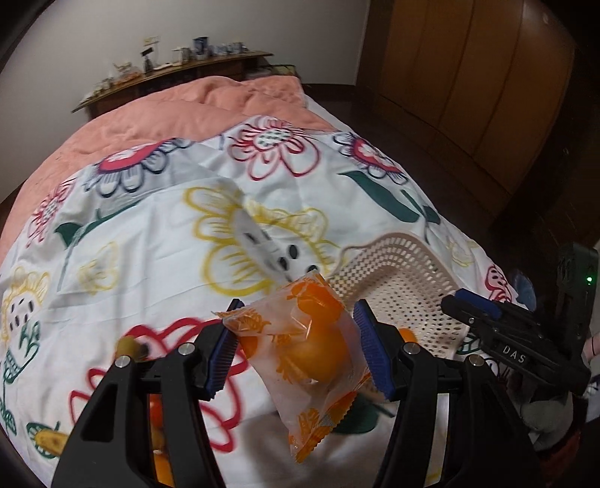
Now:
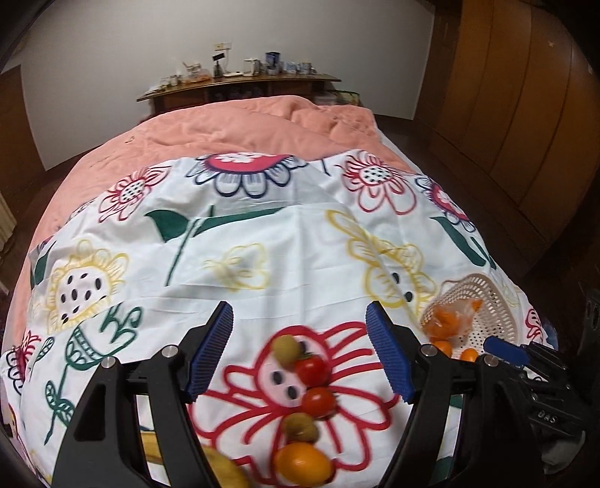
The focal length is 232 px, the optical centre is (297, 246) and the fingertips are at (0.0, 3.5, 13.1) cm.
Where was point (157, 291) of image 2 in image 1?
[47, 304]
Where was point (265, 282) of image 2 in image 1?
[114, 281]
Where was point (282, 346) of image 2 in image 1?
[122, 349]
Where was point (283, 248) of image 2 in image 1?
[133, 241]
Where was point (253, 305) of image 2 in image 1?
[106, 306]
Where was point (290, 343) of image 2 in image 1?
[128, 345]
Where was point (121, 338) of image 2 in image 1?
[30, 351]
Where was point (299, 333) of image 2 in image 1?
[142, 333]
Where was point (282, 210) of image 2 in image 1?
[145, 199]
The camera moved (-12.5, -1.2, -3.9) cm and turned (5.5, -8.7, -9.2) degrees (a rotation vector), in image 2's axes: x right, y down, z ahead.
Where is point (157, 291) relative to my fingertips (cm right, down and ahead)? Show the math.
In image 1: (47, 304)
Lens distortion: too large to triangulate
Depth by eye ≈ 21.2 cm
Right of the camera ≈ -15.1 cm
Down from the camera ≈ 4.8 cm
Offset = (right, down, depth) - fingertips = (-15.1, 4.8, 21.2) - (0.0, 3.5, 13.1) = (-15.1, 1.3, 8.1) cm
Between the fingers? no
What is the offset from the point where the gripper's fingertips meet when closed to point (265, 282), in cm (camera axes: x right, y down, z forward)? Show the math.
In image 1: (114, 281)
Lens distortion: too large to triangulate
Depth by eye ≈ 23.9 cm
Right of the camera = (x - centre x) * depth / focal length = (265 - 297) * 23.9 / 232 = -3.3 cm
Down from the camera = (y - centre y) * depth / focal length = (282 - 246) * 23.9 / 232 = 3.7 cm
Offset = (right, down, depth) - fingertips = (-3.3, 3.7, 23.9) - (0.0, 3.5, 13.1) = (-3.3, 0.2, 10.8) cm
Between the fingers? no
